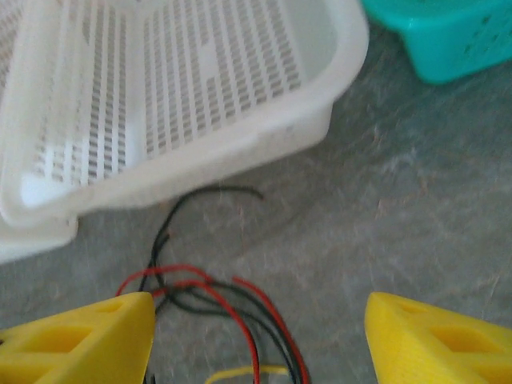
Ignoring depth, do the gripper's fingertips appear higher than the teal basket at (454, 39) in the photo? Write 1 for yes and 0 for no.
0
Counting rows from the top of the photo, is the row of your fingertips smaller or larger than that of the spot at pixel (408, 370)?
smaller
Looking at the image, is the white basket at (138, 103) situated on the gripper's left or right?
left
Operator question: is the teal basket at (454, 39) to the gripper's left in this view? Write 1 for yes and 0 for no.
0
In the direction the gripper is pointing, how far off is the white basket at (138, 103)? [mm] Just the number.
283
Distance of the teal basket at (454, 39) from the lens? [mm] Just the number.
160
